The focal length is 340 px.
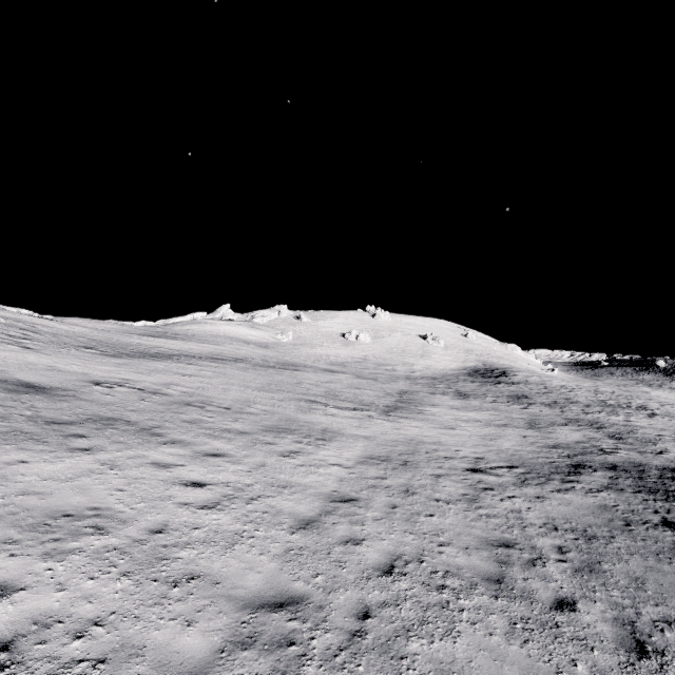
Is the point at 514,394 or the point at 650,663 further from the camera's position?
the point at 514,394

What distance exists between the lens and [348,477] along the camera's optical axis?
1108 centimetres

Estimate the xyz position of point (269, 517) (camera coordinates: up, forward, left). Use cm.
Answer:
(-418, 785, 158)

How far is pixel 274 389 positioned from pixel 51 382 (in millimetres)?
11608

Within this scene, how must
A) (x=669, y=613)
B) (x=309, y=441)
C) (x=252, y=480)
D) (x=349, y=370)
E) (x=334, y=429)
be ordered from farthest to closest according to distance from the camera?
(x=349, y=370)
(x=334, y=429)
(x=309, y=441)
(x=252, y=480)
(x=669, y=613)

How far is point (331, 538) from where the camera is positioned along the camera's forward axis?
7.47 meters

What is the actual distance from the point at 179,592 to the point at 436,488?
8256 mm

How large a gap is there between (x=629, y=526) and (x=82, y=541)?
1380 cm

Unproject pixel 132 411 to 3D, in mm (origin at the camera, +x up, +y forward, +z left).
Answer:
(-2785, 12641, 7683)

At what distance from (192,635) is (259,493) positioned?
13.9 ft

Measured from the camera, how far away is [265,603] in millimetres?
5391

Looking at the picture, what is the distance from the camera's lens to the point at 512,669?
15.8 feet

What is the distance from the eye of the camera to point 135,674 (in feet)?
13.1

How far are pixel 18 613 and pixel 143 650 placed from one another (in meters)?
1.77

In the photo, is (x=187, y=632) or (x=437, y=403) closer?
(x=187, y=632)

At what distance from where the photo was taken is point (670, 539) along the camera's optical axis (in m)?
9.37

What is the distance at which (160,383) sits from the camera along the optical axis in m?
17.6

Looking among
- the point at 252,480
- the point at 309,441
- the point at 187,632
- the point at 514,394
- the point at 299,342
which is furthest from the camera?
the point at 299,342

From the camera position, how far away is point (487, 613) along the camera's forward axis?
19.2ft

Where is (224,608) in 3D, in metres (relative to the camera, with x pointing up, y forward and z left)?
(-4.14, 5.17, 1.74)

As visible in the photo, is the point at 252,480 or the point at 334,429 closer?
the point at 252,480

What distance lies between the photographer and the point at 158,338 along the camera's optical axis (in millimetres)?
43938

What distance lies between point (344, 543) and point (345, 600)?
164 centimetres
